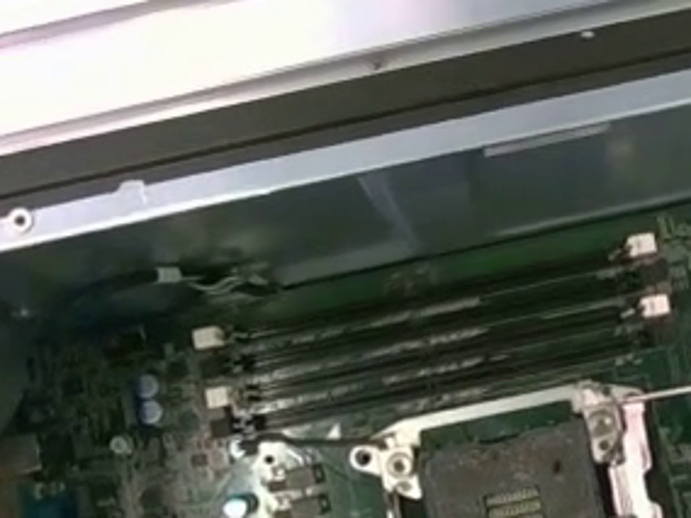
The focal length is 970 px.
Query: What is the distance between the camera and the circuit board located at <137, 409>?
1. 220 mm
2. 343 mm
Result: 2. 343 mm
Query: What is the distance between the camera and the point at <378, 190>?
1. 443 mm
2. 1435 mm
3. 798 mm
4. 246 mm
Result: 4. 246 mm
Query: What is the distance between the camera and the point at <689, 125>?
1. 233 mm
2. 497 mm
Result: 1. 233 mm
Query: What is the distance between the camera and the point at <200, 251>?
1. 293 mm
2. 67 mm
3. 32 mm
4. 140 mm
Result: 1. 293 mm
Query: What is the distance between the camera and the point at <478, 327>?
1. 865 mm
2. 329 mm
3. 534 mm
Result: 2. 329 mm
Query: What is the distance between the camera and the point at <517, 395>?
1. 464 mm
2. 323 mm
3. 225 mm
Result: 2. 323 mm
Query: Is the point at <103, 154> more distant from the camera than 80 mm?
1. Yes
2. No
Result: 1. Yes
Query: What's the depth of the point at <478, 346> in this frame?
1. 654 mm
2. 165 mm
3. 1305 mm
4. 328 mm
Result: 4. 328 mm
